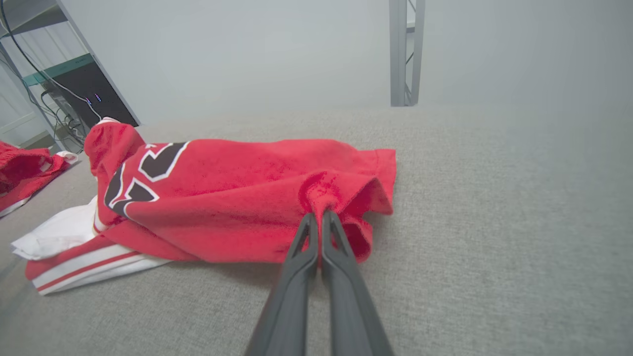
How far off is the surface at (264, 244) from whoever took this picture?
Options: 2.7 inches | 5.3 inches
5.3 inches
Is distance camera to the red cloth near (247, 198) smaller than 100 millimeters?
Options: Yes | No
No
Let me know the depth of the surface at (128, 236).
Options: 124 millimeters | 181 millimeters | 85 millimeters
181 millimeters
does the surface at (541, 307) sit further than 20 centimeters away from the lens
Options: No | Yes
No
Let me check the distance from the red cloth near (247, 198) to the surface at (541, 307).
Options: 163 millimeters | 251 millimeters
163 millimeters
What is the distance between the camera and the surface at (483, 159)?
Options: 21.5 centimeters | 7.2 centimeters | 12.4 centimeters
21.5 centimeters
